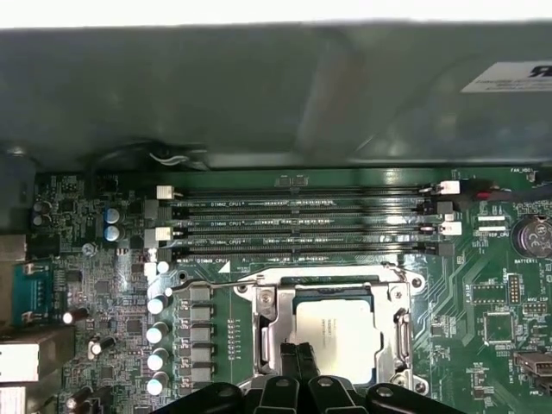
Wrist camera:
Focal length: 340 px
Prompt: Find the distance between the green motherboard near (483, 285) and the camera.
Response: Somewhere near 18.5 cm.

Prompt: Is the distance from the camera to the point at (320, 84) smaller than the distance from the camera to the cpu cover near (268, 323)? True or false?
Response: true

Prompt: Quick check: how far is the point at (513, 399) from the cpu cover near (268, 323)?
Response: It comes to 13.9 cm.

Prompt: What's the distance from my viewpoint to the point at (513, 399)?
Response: I'd say 18.2 cm.

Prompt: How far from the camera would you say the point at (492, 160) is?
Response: About 18.2 cm from the camera.

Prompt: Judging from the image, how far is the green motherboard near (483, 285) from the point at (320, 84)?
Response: It's about 16.0 cm.

